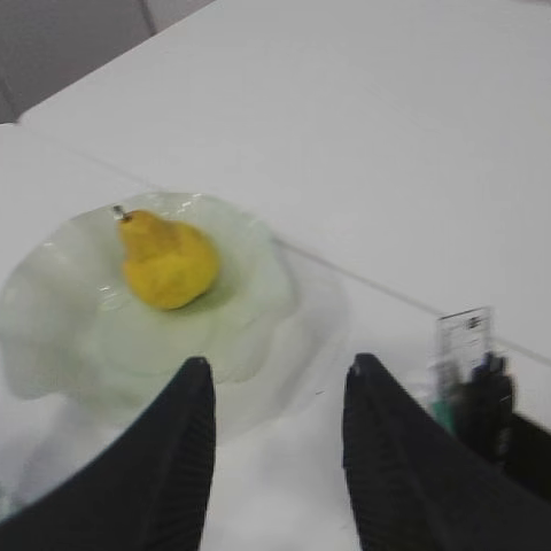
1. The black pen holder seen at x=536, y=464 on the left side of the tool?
No.
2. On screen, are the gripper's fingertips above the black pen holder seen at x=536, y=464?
Yes.
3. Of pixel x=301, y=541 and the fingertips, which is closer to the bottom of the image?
Pixel x=301, y=541.
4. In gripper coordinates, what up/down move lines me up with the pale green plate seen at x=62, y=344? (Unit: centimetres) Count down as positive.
17.2
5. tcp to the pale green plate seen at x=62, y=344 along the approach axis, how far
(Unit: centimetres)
27.4
